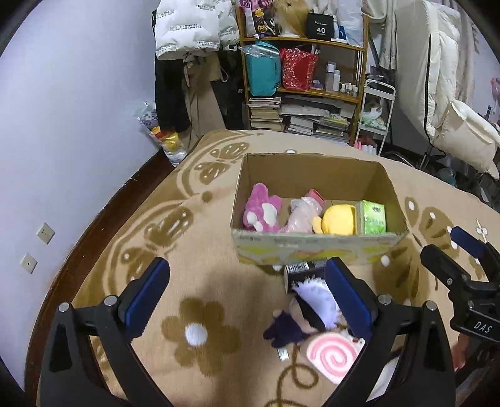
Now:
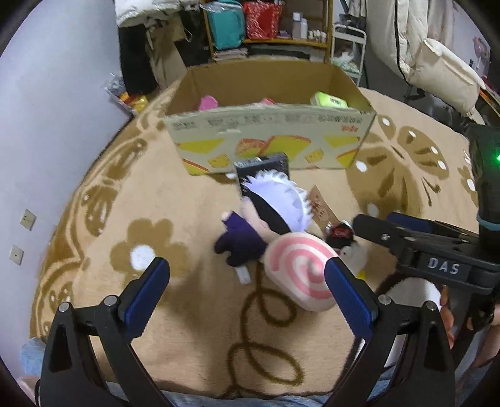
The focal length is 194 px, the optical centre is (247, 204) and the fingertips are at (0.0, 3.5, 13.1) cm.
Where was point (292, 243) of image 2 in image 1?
[327, 340]
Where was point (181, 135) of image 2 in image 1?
[244, 242]
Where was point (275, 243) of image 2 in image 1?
[315, 341]
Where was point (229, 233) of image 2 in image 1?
[277, 325]
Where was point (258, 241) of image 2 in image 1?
[299, 333]
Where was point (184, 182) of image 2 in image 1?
[234, 268]
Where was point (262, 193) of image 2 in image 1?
[308, 299]
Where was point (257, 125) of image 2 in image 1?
[313, 244]
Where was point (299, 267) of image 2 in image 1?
[330, 359]
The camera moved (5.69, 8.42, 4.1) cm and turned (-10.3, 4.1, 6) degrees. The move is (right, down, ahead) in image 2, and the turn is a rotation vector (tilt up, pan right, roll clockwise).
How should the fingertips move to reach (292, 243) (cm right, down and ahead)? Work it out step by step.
In image 1: (327, 340)
Lens distortion: too large to triangulate
Depth by eye ≈ 16.2 cm
Right of the camera = (x − centre x) × depth / focal length = (292 − 247) × 16.2 / 194 = 3.8 cm
Down from the camera = (y − centre y) × depth / focal length = (243 − 204) × 16.2 / 194 = 3.3 cm
Offset = (right, down, depth) − fingertips = (3.8, 3.3, 16.2) − (0.0, 3.5, 13.1) = (3.8, -0.2, 3.1) cm
Between the fingers? no
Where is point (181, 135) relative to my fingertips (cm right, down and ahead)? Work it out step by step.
In image 1: (244, 242)
Lens distortion: too large to triangulate
Depth by eye ≈ 20.0 cm
Right of the camera ≈ -7.5 cm
Down from the camera ≈ -7.9 cm
Offset = (right, down, depth) − fingertips = (-7.5, -7.9, 20.0) − (0.0, 3.5, 13.1) = (-7.5, -11.4, 6.9) cm
Between the fingers? no
